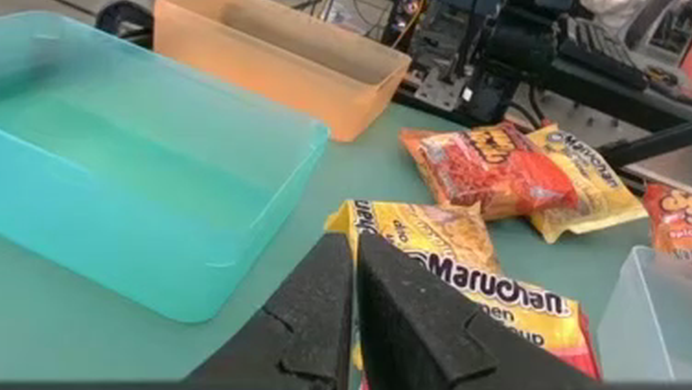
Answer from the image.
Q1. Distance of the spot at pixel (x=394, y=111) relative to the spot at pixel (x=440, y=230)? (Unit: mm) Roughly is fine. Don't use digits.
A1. three hundred thirty-seven millimetres

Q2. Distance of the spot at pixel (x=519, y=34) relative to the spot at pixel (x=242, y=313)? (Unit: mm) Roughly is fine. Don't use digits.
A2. five hundred four millimetres

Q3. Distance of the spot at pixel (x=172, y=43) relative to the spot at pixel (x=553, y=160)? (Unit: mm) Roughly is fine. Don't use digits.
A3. three hundred ninety-five millimetres

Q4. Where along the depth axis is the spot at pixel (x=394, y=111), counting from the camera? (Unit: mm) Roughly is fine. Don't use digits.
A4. six hundred ninety-nine millimetres

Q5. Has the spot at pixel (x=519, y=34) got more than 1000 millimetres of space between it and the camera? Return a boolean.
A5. false

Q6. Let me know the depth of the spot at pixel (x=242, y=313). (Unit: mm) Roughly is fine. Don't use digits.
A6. three hundred twenty-three millimetres

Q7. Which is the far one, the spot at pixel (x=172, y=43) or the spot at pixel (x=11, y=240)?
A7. the spot at pixel (x=172, y=43)

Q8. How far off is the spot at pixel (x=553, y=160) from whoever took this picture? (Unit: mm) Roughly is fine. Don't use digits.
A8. five hundred eighty-nine millimetres

